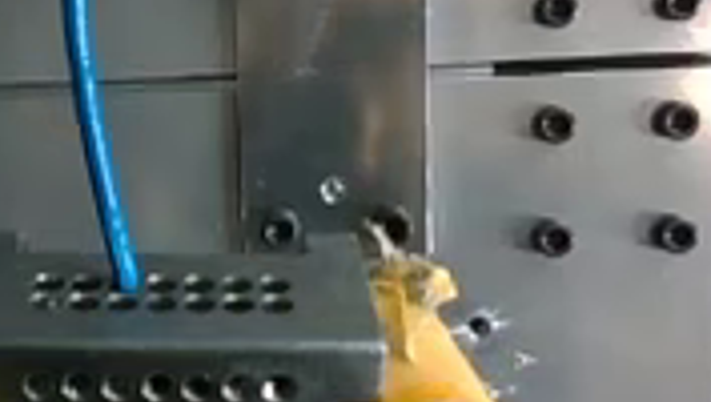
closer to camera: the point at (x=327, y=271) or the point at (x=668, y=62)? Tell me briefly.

The point at (x=327, y=271) is closer to the camera.

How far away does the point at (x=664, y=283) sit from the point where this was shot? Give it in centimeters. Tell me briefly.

That's 33.8 cm.

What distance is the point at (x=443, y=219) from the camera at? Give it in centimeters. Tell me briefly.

Looks like 33.5 cm.

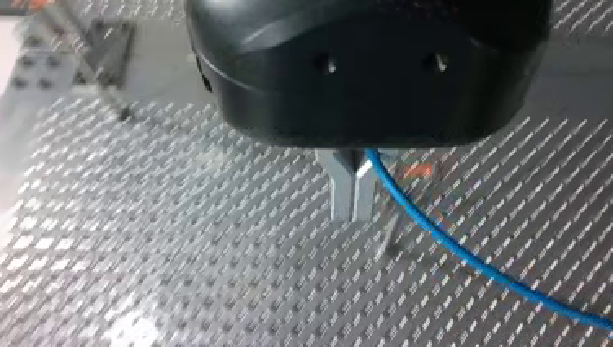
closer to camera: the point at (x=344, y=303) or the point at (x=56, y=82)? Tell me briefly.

The point at (x=344, y=303) is closer to the camera.

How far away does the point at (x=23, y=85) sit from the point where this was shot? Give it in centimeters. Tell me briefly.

That's 55.2 cm.

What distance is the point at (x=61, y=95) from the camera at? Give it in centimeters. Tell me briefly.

Looks like 54.5 cm.

